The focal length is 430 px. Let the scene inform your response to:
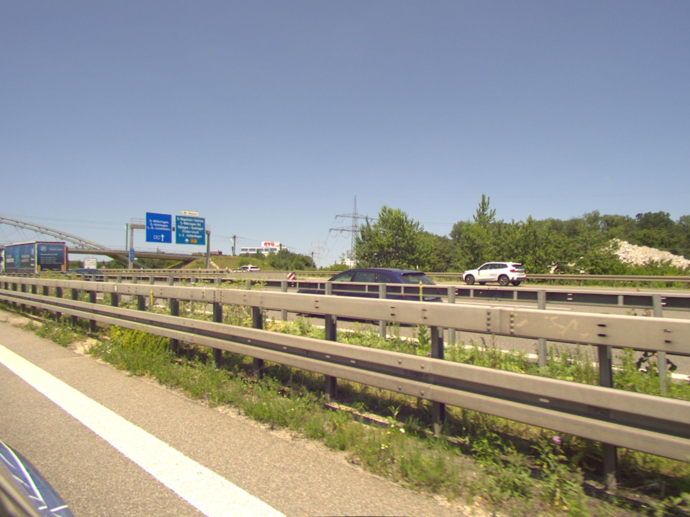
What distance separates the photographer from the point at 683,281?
77.1ft

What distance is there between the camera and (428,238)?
157 ft

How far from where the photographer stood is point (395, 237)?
45783 millimetres

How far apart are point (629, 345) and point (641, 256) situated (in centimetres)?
6219

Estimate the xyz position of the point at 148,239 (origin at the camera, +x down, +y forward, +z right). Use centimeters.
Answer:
(-298, 6946, -3094)

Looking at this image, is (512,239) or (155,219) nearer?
(512,239)

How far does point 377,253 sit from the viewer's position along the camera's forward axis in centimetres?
4741

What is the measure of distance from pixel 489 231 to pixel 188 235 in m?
53.9

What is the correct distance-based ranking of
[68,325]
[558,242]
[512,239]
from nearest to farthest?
[68,325] → [558,242] → [512,239]

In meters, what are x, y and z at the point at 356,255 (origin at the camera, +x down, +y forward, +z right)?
(-0.32, 50.61, 1.44)

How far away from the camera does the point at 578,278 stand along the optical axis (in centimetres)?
2794

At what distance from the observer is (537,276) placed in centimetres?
2704

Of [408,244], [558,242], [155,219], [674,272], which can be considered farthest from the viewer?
[155,219]

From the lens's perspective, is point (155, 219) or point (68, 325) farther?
point (155, 219)

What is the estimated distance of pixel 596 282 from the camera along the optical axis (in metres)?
30.2

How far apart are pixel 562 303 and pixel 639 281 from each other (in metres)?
24.9

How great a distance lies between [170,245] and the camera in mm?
71782

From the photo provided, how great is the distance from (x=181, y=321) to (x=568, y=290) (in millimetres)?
8699

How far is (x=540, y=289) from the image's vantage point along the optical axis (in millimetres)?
5600

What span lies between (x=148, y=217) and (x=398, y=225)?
144 ft

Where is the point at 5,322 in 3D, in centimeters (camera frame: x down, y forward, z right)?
(177, 1287, -973)

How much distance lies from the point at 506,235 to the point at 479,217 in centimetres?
4180

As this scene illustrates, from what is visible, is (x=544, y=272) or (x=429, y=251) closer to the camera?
(x=544, y=272)
